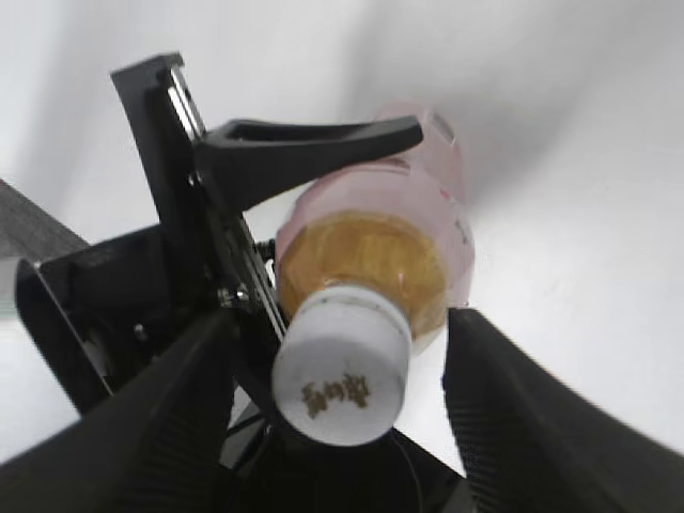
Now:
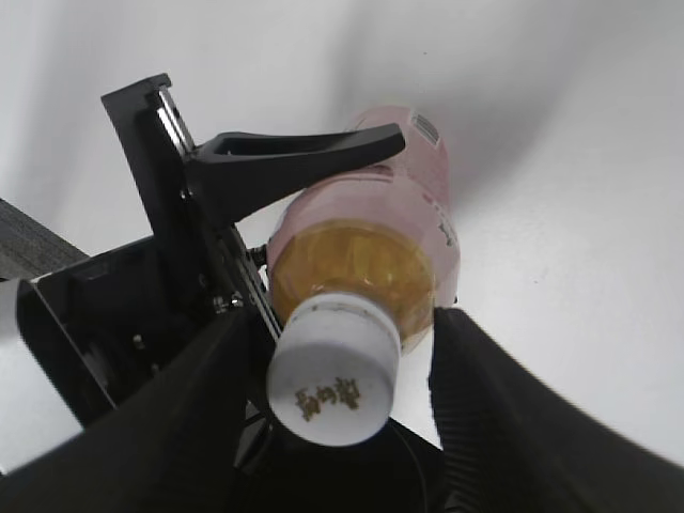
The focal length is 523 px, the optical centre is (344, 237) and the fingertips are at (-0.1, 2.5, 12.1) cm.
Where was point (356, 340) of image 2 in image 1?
[367, 335]
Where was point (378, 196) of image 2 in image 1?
[394, 188]
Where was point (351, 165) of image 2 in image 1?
[366, 156]
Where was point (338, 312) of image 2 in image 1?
[349, 306]
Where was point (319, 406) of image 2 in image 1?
[325, 403]
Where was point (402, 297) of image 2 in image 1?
[415, 295]
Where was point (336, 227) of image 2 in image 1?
[348, 218]
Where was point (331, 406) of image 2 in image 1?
[339, 404]
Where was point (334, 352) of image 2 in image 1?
[344, 347]
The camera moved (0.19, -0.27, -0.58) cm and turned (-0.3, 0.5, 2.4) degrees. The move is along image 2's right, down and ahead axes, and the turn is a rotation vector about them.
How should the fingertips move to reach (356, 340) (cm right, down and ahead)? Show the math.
Match in image 1: (367, 335)
Lens distortion: small
With the camera's turn undone = (367, 335) rotated by (0.3, -0.5, -2.4) degrees = (366, 331)
Parallax in x = 366 − 356 = 10 px
Pixels from centre = 366 − 344 = 22 px
Depth = (focal length × move right − pixels from centre × move ahead) ÷ parallax = (523 × 0.19 − 22 × (-0.58)) ÷ 10 = (99.37 − (-12.76)) ÷ 10 = 112.13 ÷ 10 = 11.2 cm
Right of the camera = (x − centre x) × depth ÷ focal length = (356 − 344) × 11.2 ÷ 523 = 0.3 cm
Down from the camera = (y − centre y) × depth ÷ focal length = (340 − 237) × 11.2 ÷ 523 = 2.2 cm
Offset = (right, down, depth) − fingertips = (0.3, 2.2, 11.2) − (-0.1, 2.5, 12.1) = (0.4, -0.3, -0.9) cm
If I closed now, would that point be between the fingertips? yes
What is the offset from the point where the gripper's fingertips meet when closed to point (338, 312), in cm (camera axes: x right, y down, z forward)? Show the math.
Match in image 1: (349, 306)
Lens distortion: small
With the camera's turn undone = (349, 306) rotated by (0.3, -0.5, -2.4) degrees = (347, 303)
Parallax in x = 347 − 338 = 9 px, too small to triangulate
Depth by eye ≈ 11.3 cm
Right of the camera = (x − centre x) × depth ÷ focal length = (338 − 344) × 11.3 ÷ 523 = -0.1 cm
Down from the camera = (y − centre y) × depth ÷ focal length = (312 − 237) × 11.3 ÷ 523 = 1.6 cm
Offset = (right, down, depth) − fingertips = (-0.1, 1.6, 11.3) − (-0.1, 2.5, 12.1) = (0.0, -0.9, -0.8) cm
If I closed now, would that point be between the fingertips? maybe
